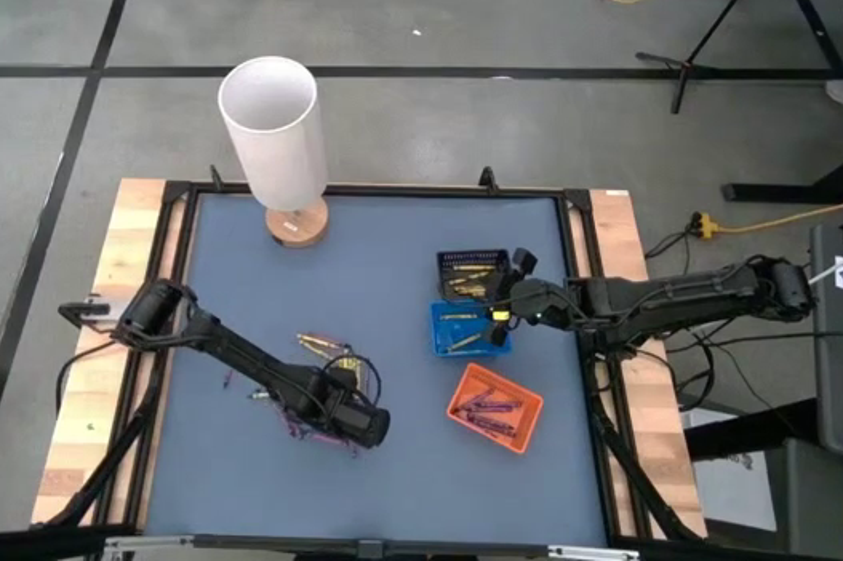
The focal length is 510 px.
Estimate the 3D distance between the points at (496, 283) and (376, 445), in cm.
34.1
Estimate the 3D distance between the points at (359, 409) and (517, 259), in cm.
38.7
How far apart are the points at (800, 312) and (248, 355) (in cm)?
77.8
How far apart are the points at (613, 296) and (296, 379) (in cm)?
49.4
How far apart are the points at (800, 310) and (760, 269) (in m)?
0.08
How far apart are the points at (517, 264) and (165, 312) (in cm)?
58.7
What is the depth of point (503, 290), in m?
0.85
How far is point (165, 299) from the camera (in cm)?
69.9
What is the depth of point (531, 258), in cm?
91.5
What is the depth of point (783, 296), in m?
0.72
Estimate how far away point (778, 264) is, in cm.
73.7
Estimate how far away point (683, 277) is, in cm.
74.6
